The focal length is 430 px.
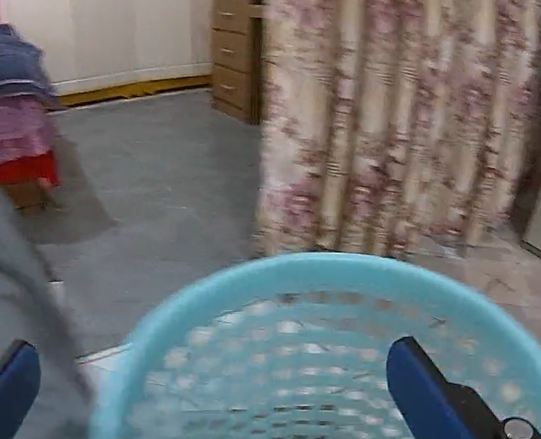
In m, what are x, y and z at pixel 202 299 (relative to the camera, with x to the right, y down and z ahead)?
(-0.041, 0.048, 0.252)

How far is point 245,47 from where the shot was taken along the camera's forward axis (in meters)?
1.949

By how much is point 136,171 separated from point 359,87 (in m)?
1.075

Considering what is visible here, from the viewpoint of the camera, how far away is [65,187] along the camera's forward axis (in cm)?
143.8

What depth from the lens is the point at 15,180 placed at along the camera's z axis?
44.25 inches

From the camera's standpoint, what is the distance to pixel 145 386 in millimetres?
205

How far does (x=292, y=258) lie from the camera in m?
0.287

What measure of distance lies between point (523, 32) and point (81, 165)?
164.3 cm

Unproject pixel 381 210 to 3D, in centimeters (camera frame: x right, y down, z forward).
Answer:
(25.3, -2.0, 94.4)

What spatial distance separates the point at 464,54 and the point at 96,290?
3.473 ft

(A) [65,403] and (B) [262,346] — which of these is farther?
(B) [262,346]

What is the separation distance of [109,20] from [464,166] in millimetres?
2207

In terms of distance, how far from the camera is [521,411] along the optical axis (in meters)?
0.203

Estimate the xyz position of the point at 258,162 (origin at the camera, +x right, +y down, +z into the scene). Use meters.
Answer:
(-0.048, -0.228, 1.712)

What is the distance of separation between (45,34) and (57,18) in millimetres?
121

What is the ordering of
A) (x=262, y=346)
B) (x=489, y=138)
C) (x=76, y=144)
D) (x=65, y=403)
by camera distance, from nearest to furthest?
(x=65, y=403) → (x=262, y=346) → (x=489, y=138) → (x=76, y=144)

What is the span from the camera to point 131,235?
120.4 centimetres

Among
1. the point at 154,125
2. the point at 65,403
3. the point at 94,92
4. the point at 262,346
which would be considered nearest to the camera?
the point at 65,403

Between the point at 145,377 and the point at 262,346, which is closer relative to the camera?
the point at 145,377

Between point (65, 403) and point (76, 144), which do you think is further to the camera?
point (76, 144)

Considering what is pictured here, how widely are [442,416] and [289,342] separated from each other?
0.235m

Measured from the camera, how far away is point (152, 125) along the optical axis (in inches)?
82.06

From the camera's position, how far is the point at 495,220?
1156 millimetres
